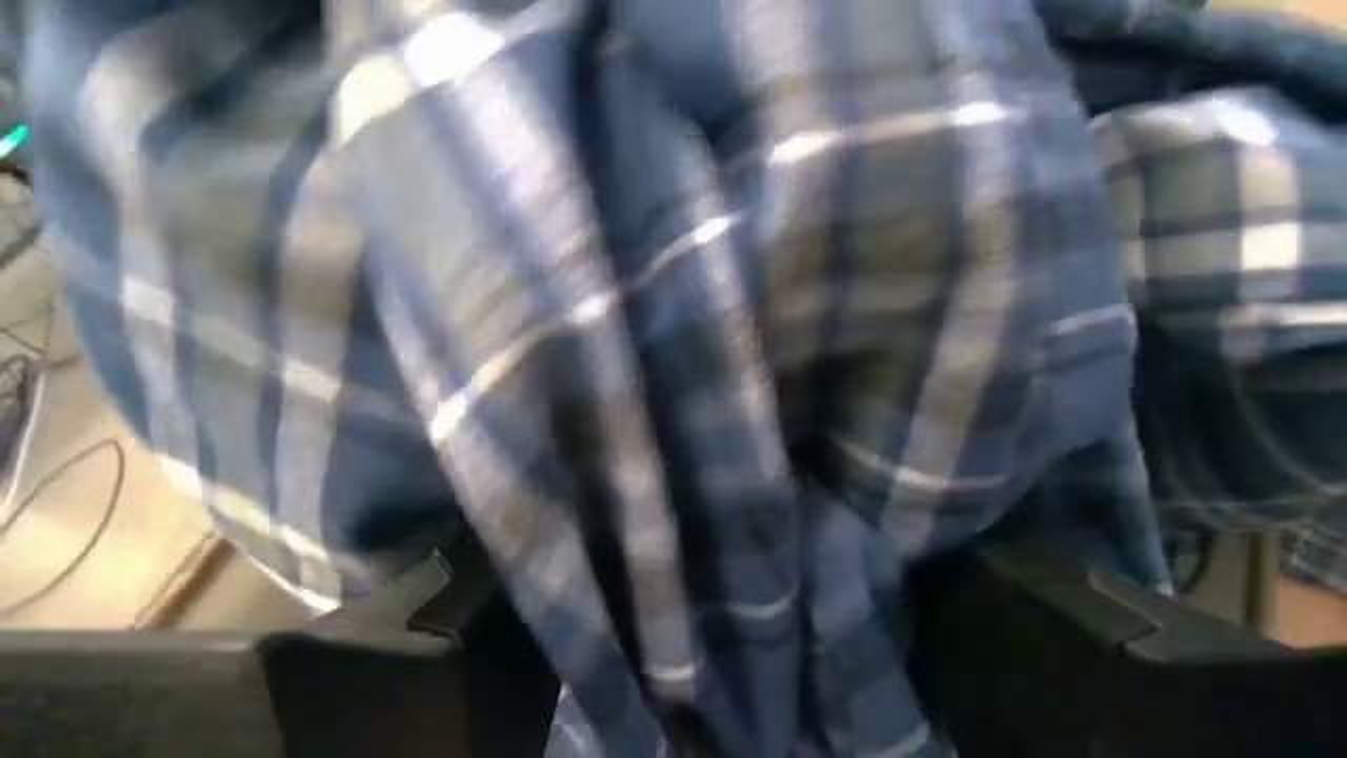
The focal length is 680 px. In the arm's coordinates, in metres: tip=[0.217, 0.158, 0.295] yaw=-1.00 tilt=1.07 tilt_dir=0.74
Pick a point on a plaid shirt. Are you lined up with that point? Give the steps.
Plaid shirt: pixel (642, 283)
Spot straight below the gripper: (743, 504)
Offset right in the image: about 0.004 m
Offset up in the image: about -0.007 m (measured parallel to the ground, though from here the point appears above the landing spot)
Image right, in the arm's axes = (cos(yaw), sin(yaw)) = (cos(-1.00), sin(-1.00)) = (0.540, -0.841)
Image up, in the arm's axes = (-sin(yaw), cos(yaw)) = (0.841, 0.540)
Move = offset right * image right + offset up * image up = 0.004 * (0.540, -0.841) + (-0.007) * (0.841, 0.540) = (-0.004, -0.007) m
New position = tip + move = (0.217, 0.158) + (-0.004, -0.007) = (0.213, 0.151) m
Length of the move = sqrt((-0.004)^2 + (-0.007)^2) = 0.008 m
Lined up (within 0.02 m)? 0.008 < 0.02, so yes
